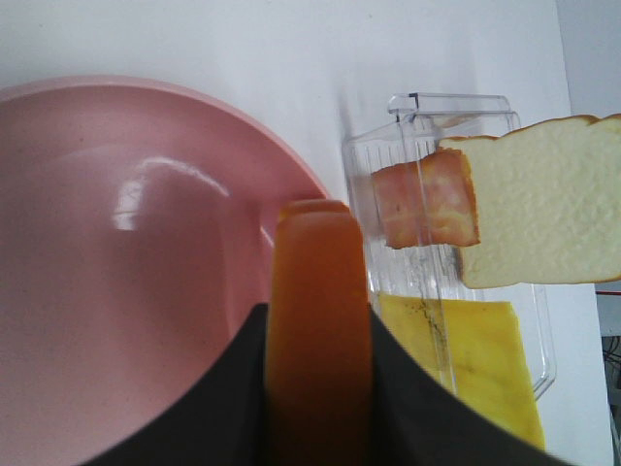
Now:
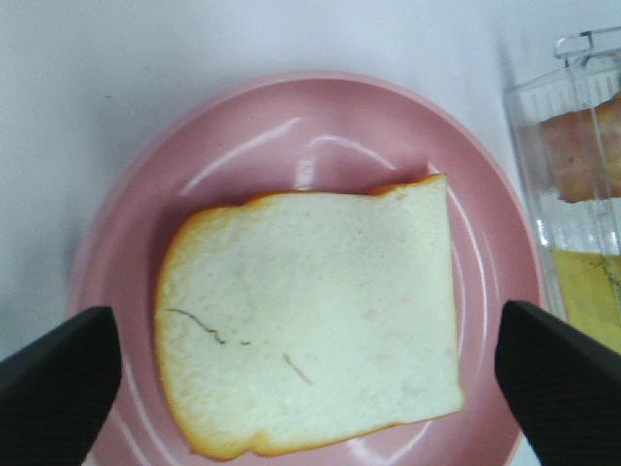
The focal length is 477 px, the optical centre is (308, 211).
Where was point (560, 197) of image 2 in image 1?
[387, 244]
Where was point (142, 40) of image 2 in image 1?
out of view
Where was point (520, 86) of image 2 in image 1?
[356, 138]
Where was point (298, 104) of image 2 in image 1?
[129, 116]
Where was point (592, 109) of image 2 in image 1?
[417, 161]
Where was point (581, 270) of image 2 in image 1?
[405, 314]
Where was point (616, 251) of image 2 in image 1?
[435, 296]
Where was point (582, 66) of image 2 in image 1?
[410, 123]
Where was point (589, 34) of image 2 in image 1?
[416, 96]
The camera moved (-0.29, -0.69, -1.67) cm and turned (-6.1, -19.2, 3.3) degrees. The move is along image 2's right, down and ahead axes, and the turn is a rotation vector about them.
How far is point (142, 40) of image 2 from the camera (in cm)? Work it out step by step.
Same point in image 1: out of view, so can't triangulate
Estimated depth: about 18.7 cm
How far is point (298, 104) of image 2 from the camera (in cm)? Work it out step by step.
Same point in image 1: (129, 116)
Lens distortion: small
With the camera's turn undone = (129, 116) rotated by (6.1, 19.2, -3.3) degrees = (288, 75)
Parallax in y = 75 - 104 = -29 px
Pixels from centre = 75 - 211 = -136 px
Depth = (focal length * move down - pixels from centre * move ahead) / parallax = (477 * (-0.69) - (-136) * (-1.67)) / (-29) = (-329.13 - 227.12) / (-29) = -556.25 / (-29) = 19.2 cm
